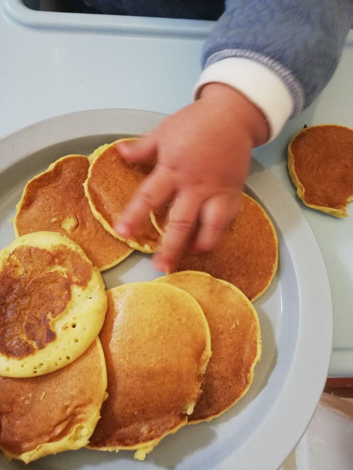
[INFO] real length of the small pancake at <150, 365> (cm): 9.3
[INFO] depth at the small pancake at <150, 365> (cm): 22.1
